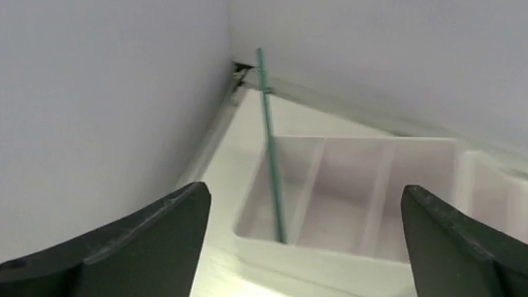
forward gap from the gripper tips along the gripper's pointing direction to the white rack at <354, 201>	4.7 inches
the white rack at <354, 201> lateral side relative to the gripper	Right
